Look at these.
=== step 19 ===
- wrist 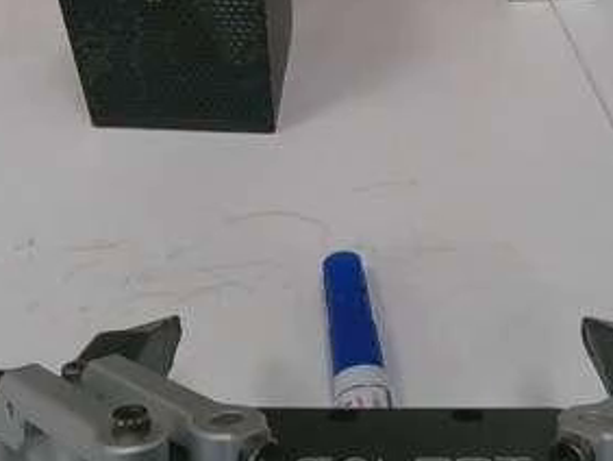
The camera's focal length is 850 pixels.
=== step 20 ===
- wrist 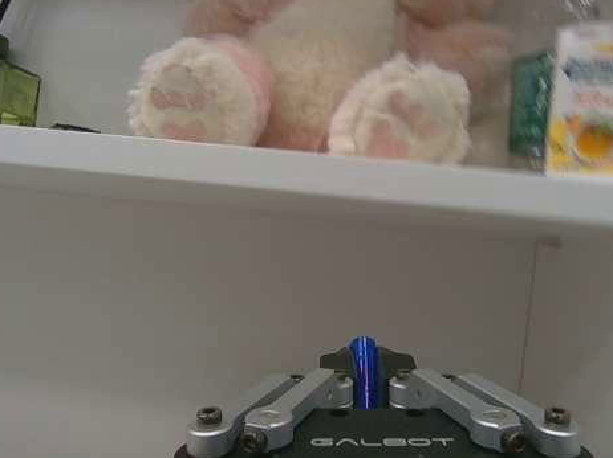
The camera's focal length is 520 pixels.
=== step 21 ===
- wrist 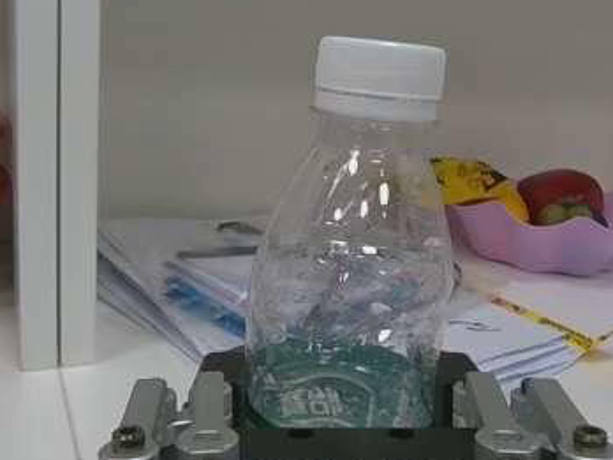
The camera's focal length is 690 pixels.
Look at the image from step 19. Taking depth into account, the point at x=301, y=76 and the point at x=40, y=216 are 0.116 m apart.
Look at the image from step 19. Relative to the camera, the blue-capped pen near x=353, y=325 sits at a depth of 0.254 m.
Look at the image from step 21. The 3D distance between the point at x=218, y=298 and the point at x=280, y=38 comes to 0.311 m.
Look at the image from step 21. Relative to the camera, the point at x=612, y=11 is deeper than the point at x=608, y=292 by 0.192 m.
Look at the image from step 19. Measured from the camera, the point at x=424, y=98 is 0.335 m away.
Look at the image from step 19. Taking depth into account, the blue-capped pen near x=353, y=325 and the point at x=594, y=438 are 0.130 m apart.
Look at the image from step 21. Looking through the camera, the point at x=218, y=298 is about 0.396 m away.
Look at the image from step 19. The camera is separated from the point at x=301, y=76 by 0.345 m.
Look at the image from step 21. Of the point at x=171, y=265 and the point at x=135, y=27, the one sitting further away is the point at x=135, y=27.
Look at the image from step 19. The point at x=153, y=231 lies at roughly 0.295 m from the camera.
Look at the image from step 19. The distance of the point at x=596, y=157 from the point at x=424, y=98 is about 0.070 m.
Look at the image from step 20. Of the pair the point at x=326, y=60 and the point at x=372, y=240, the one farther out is the point at x=372, y=240.
